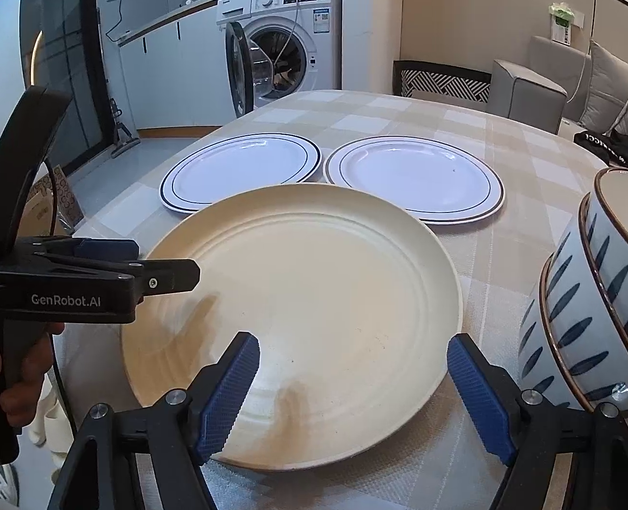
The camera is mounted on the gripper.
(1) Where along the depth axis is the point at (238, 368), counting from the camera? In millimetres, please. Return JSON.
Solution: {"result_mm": 91}
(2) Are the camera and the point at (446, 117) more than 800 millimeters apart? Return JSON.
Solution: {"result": false}
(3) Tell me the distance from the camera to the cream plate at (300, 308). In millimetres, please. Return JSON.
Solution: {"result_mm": 163}
